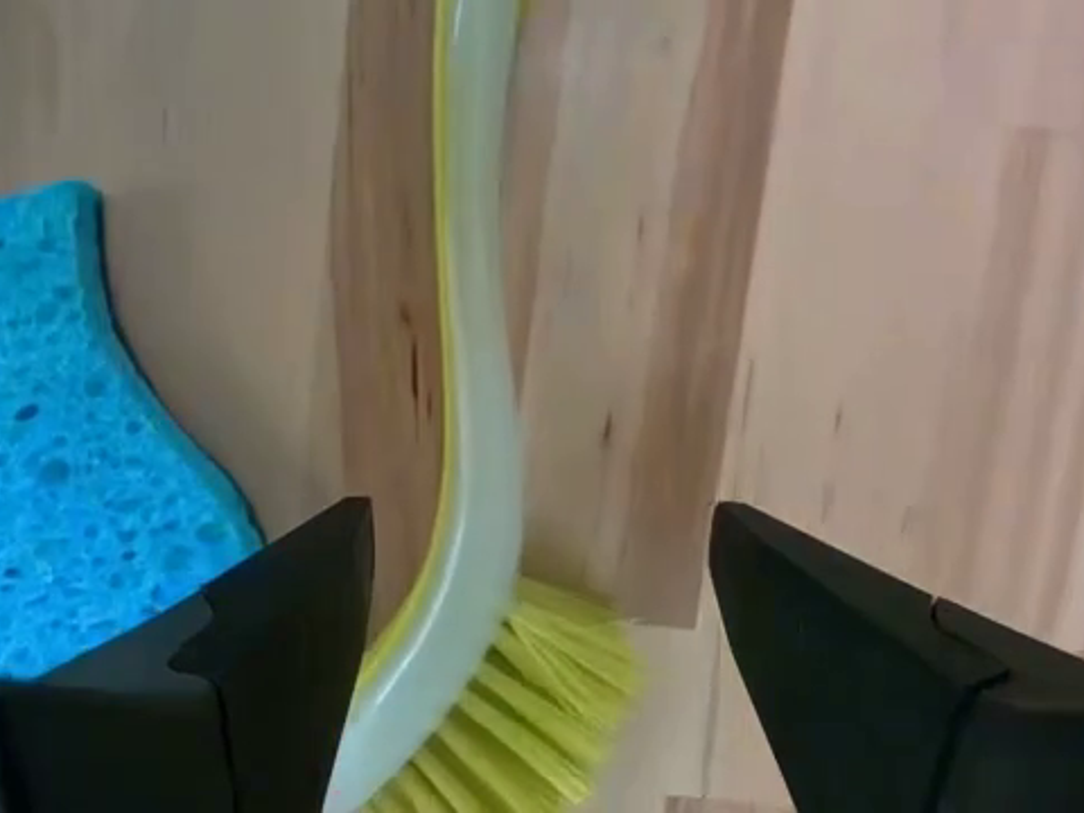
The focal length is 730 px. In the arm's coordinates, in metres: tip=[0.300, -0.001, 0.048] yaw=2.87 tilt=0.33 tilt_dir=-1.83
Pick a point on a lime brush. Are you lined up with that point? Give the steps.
Lime brush: at (468, 590)
Spot straight below the gripper: (539, 498)
Gap right in the picture ≈ -0.014 m
Gap up in the picture ≈ -0.014 m
Picture right, in the arm's axes = (cos(yaw), sin(yaw)) = (cos(2.87), sin(2.87)) = (-0.963, 0.268)
Picture up, in the arm's axes = (-sin(yaw), cos(yaw)) = (-0.268, -0.963)
Move = gap right · picture right + gap up · picture up = -0.014 · (-0.963, 0.268) + (-0.014) · (-0.268, -0.963) = (0.017, 0.010) m
Target = tip + move = (0.300, -0.001) + (0.017, 0.010) = (0.317, 0.009) m
Length of the move = √(0.017² + 0.010²) = 0.01972 m
Lined up (within 0.02 m)? 0.01972 < 0.02, so yes
